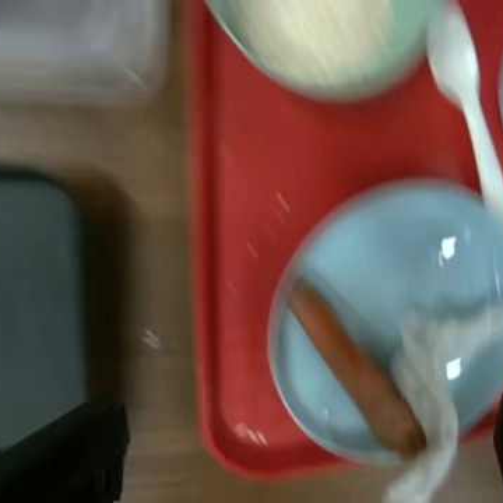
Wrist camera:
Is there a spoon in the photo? Yes, there is a white spoon at the upper right.
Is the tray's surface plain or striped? Plain
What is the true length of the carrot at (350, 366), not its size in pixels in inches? 5.1 inches
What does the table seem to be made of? The table seems to be made of wood.
